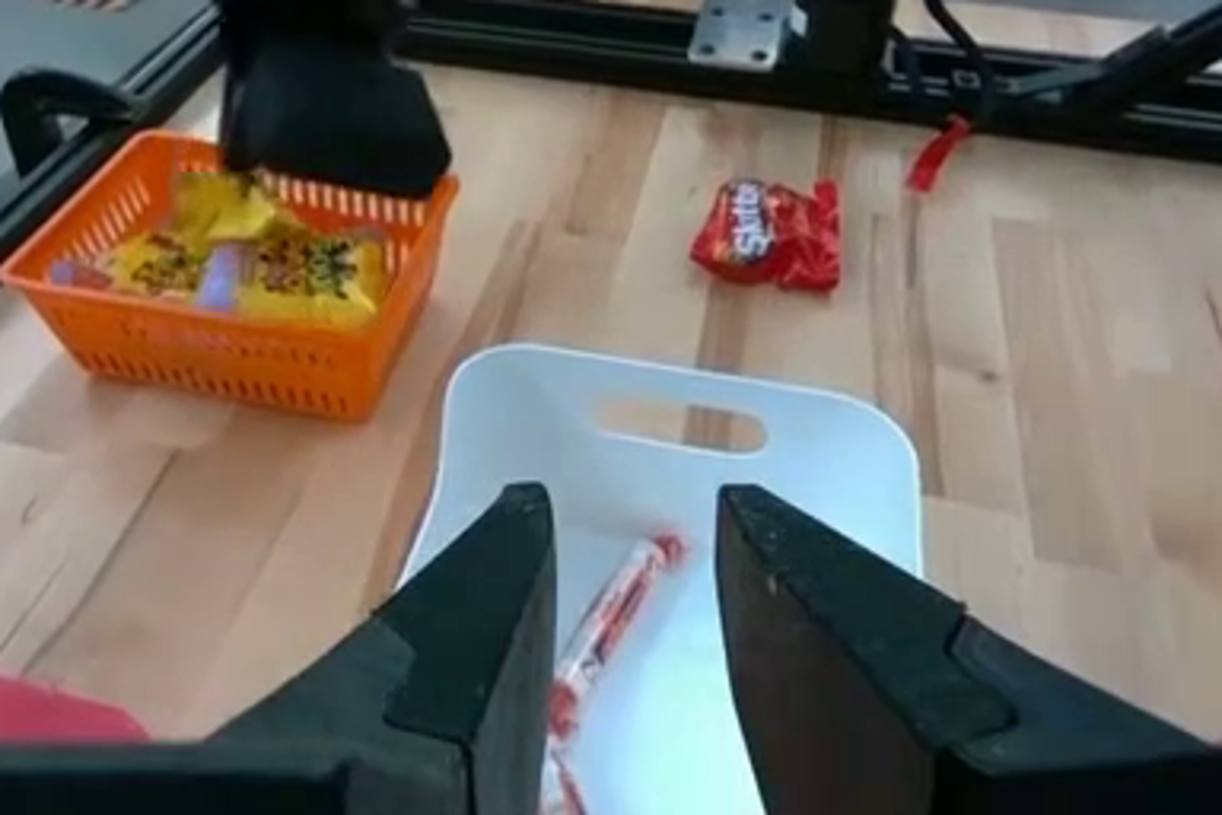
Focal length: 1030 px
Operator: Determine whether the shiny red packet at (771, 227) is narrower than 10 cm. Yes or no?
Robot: Yes
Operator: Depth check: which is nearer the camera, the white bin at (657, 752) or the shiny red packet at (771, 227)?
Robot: white bin
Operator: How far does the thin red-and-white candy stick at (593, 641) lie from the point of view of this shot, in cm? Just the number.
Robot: 32.1
